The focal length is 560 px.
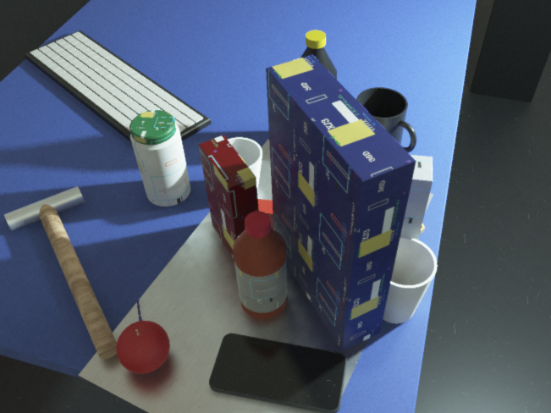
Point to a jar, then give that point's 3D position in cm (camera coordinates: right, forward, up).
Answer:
(160, 157), at (-16.3, 80.6, 6.9)

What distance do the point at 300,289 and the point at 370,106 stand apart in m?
0.369

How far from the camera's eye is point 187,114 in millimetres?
1014

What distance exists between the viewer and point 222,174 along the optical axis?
0.694 meters

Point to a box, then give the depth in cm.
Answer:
(335, 196), 55.1 cm

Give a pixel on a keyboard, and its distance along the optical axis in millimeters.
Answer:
[111, 85], 1081 millimeters

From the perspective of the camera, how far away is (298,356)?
697 mm

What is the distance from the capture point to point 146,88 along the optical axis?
1.076m

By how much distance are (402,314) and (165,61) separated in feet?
2.417

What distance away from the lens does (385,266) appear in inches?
23.93

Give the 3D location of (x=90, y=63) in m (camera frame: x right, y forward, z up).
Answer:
(-0.368, 1.133, 0.285)

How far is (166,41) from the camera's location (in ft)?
3.975

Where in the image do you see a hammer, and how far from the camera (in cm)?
(68,262), 78.6 cm

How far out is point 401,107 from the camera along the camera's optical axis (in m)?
0.934

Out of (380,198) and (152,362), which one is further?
(152,362)

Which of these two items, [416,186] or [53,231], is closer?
[416,186]

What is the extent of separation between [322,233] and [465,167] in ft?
5.761

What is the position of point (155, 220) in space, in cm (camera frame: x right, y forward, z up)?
(-18.3, 86.8, -2.1)

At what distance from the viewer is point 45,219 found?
84.3 centimetres

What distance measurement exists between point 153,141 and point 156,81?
36.9 centimetres

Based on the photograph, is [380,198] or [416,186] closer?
[380,198]
